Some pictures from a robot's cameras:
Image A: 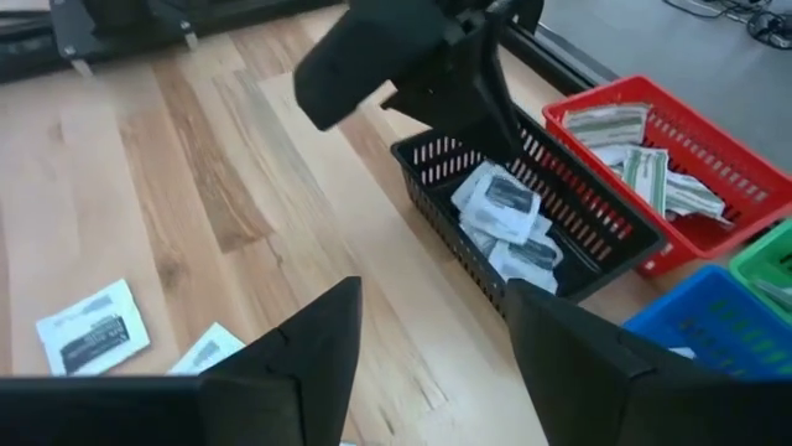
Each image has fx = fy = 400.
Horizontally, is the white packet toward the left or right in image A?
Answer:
Left.
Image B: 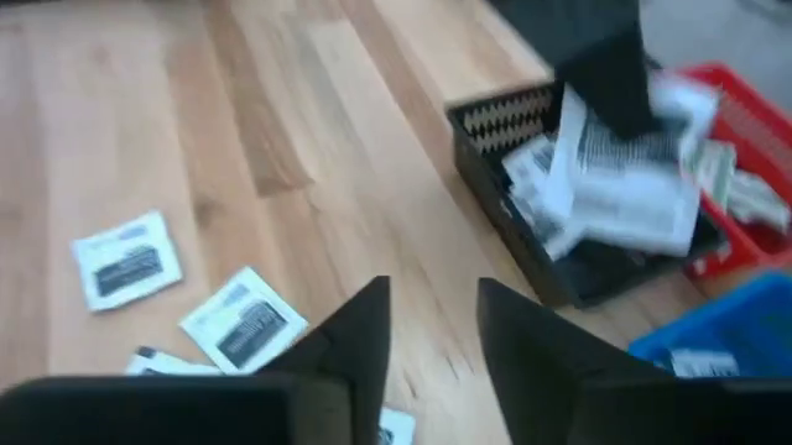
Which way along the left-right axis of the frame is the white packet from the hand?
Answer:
Left.
